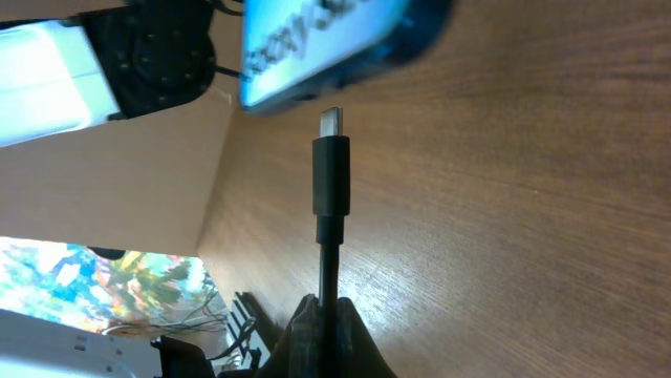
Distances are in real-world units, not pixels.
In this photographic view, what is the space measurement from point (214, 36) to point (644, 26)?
0.784 m

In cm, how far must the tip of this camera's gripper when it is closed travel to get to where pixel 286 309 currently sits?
37.6

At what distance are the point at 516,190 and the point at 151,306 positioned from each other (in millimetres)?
2684

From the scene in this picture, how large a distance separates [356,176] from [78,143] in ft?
2.105

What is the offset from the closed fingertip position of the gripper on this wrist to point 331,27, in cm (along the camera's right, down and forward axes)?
(0.0, -6.3, -3.5)

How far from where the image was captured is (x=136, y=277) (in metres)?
2.275

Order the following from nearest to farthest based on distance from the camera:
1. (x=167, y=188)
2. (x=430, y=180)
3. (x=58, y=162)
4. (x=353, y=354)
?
(x=353, y=354) < (x=430, y=180) < (x=58, y=162) < (x=167, y=188)

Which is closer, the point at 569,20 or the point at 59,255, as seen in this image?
the point at 569,20

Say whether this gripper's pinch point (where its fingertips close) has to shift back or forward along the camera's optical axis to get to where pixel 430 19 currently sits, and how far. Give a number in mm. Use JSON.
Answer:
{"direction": "back", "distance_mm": 48}

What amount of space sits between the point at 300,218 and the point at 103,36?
0.315m

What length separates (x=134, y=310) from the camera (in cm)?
232.0

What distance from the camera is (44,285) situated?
78.81 inches

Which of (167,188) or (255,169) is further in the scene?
(167,188)

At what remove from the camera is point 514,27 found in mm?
262

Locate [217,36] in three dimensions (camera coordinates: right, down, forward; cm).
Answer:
(-26.6, -35.1, 78.4)

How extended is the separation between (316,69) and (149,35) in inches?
7.16

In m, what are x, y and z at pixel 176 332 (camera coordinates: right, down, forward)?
(-1.095, 1.014, 2.375)

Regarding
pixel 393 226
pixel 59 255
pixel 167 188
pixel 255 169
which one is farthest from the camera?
pixel 59 255

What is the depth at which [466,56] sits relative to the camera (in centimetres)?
29.4

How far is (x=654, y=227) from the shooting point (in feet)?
0.566

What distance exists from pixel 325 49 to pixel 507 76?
0.245 metres

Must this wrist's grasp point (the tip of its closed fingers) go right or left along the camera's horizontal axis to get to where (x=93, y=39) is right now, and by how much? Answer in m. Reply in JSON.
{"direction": "left", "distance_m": 0.134}

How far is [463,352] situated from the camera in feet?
0.787

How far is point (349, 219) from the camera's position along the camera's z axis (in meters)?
0.376

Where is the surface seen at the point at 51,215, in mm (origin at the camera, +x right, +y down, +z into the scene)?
(-594, 59, 713)

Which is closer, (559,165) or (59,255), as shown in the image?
(559,165)

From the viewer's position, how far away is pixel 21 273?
1.931 m
